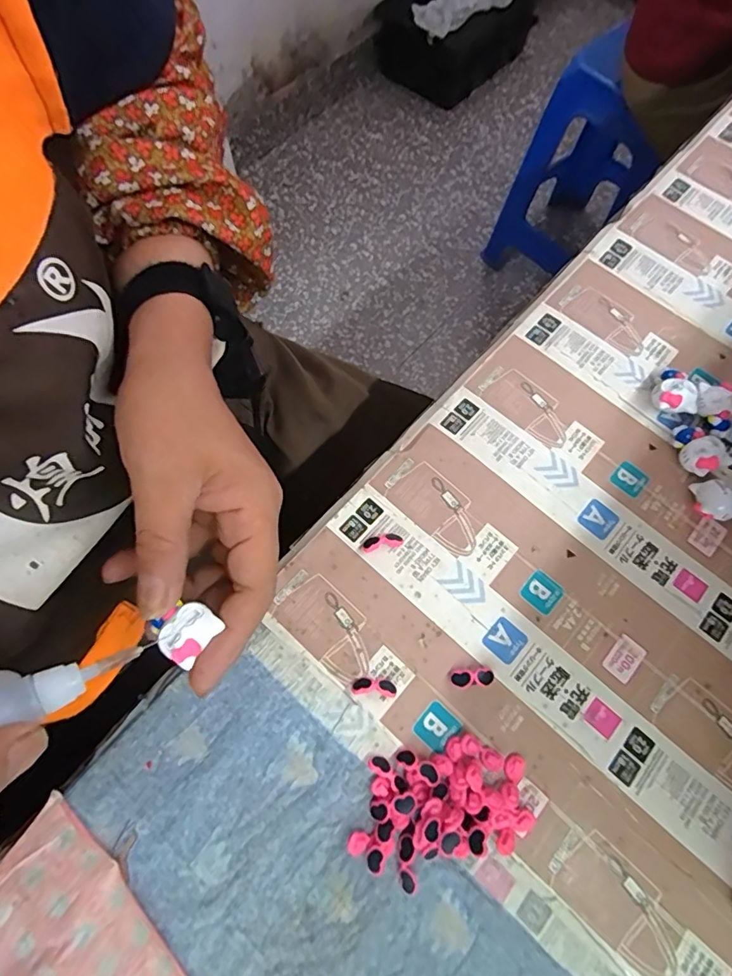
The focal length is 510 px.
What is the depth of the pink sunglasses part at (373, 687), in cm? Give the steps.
Endpoints: (350, 685), (397, 688)
Real span ≈ 2.5 cm
Span in the image = √((397 - 350)² + (688 - 685)²) = 47 px
Depth = focal length × real span / span in the image = 510 × 2.5 / 47 = 27.1 cm
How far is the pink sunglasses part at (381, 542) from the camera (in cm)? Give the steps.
Endpoints: (360, 547), (403, 538)
Real span ≈ 2.6 cm
Span in the image = √((403 - 360)² + (547 - 538)²) = 44 px
Depth = focal length × real span / span in the image = 510 × 2.6 / 44 = 30.1 cm
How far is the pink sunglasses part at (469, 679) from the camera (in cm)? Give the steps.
Endpoints: (449, 679), (494, 676)
Real span ≈ 2.5 cm
Span in the image = √((494 - 449)² + (679 - 676)²) = 45 px
Depth = focal length × real span / span in the image = 510 × 2.5 / 45 = 28.3 cm
